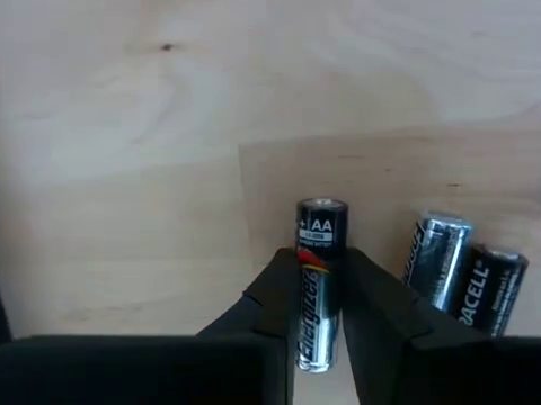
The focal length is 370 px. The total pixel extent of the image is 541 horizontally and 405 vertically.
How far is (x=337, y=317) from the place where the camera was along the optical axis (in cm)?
9.6

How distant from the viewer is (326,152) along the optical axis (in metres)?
0.09

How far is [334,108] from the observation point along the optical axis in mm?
89

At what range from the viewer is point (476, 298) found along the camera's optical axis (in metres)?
0.09

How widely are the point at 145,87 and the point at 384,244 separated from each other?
7.4 centimetres

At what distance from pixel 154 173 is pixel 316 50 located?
0.05 m

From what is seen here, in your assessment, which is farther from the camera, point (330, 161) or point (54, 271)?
point (54, 271)

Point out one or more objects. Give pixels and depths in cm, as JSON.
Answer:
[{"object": "AA battery", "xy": [318, 270], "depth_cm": 9.1}, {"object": "counter", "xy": [263, 113], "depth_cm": 9.2}]

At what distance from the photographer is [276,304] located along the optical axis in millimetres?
70

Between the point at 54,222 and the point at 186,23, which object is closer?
the point at 186,23

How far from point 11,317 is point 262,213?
0.302 feet

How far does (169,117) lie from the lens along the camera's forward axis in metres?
0.10

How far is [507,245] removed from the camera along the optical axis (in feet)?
0.30

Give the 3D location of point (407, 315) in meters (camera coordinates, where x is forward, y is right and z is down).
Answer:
(0.065, 0.025, 0.020)

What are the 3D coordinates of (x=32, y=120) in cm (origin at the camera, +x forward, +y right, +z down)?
(10.3, -6.5, -2.2)

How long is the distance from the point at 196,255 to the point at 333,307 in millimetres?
41

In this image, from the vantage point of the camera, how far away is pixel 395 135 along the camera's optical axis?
8.8 cm
